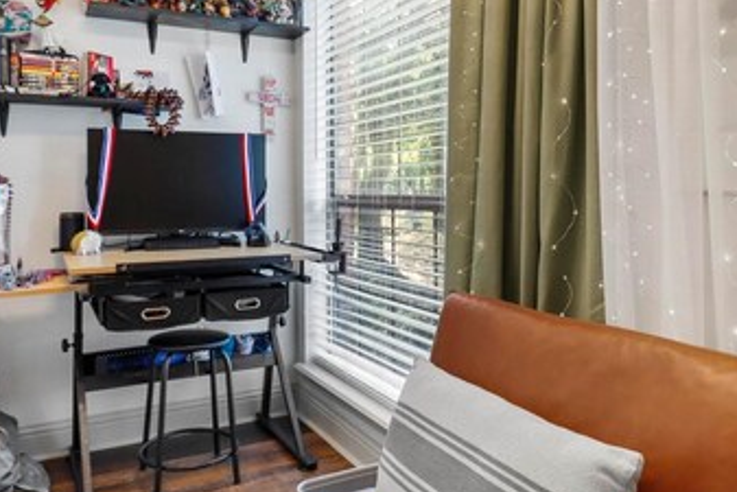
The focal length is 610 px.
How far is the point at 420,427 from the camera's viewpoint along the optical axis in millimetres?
1328

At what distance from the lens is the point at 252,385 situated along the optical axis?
132 inches

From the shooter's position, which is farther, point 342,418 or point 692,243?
point 342,418

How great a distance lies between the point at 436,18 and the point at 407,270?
3.32 ft

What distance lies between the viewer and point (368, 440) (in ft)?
8.98

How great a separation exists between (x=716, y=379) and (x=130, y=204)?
2483mm

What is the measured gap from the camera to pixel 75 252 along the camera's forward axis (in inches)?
105

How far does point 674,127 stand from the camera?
48.9 inches

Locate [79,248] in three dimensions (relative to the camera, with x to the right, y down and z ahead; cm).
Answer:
(-124, 0, 265)

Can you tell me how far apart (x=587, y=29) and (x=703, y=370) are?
2.73 feet

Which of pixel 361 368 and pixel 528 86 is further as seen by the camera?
pixel 361 368

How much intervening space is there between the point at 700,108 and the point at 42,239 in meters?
2.70

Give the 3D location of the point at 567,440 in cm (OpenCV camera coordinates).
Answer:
(33, 31, 105)

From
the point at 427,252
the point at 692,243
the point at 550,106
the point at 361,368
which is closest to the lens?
the point at 692,243

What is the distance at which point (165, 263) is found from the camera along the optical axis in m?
2.46

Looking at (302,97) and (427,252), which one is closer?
(427,252)

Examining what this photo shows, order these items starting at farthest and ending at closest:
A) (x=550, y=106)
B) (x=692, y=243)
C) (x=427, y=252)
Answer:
(x=427, y=252)
(x=550, y=106)
(x=692, y=243)

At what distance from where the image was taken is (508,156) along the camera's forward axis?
173 centimetres

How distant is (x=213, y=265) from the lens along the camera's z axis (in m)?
2.55

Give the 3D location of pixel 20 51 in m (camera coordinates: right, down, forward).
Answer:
(-1.51, -0.85, 2.57)

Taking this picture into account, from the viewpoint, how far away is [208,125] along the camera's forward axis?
311 centimetres

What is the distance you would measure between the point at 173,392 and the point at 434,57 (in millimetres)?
2113

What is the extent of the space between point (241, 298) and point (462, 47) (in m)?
1.41
